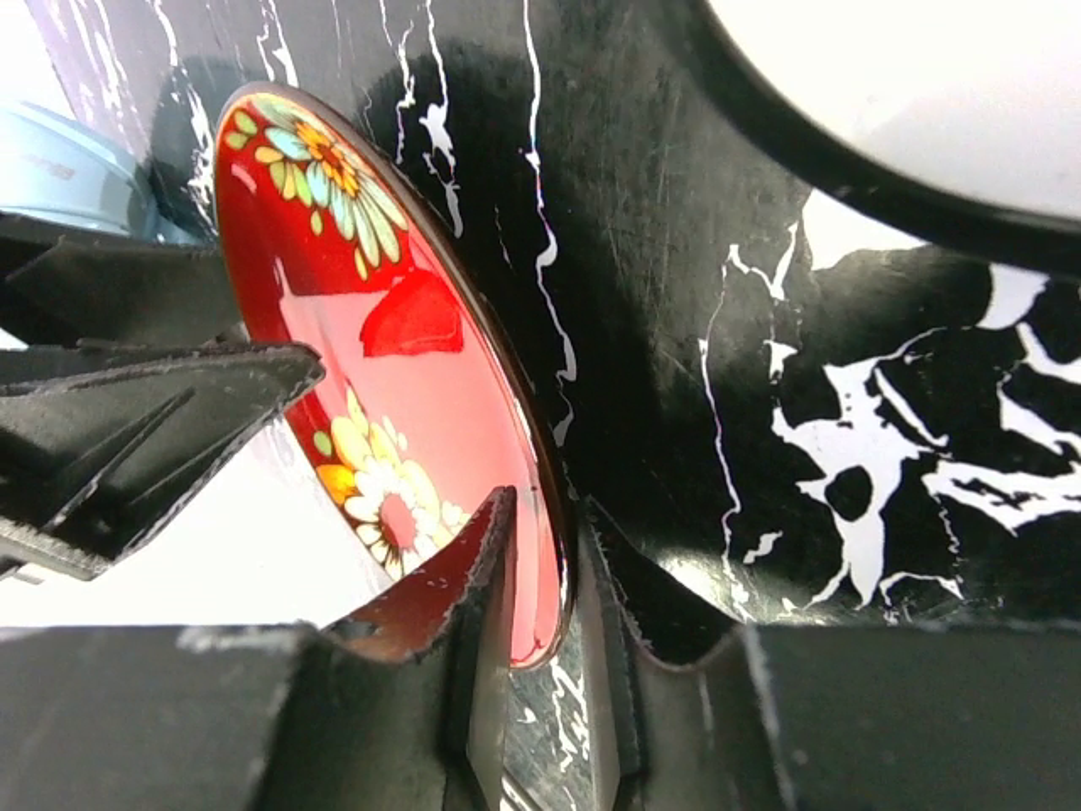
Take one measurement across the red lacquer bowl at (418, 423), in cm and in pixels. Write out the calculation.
Physical size ≈ 15.3 cm
Edge pixels: (242, 88), (543, 657)
Size in pixels = √((543 − 242)² + (657 − 88)²) = 644 px
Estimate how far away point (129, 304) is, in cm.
20.8
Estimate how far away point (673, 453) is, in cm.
12.1
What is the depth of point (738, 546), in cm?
11.8
